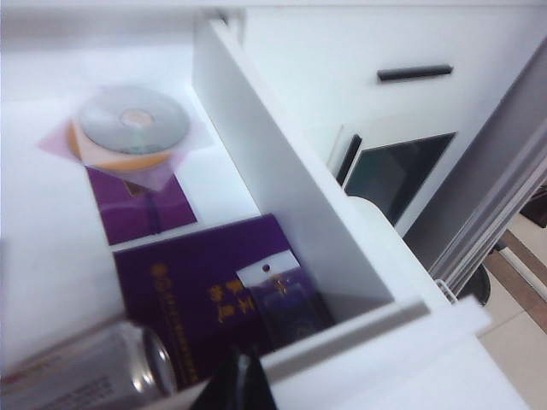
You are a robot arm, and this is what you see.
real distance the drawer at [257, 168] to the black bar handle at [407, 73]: 34.6 cm
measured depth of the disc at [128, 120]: 46.2 cm
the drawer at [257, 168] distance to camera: 39.8 cm
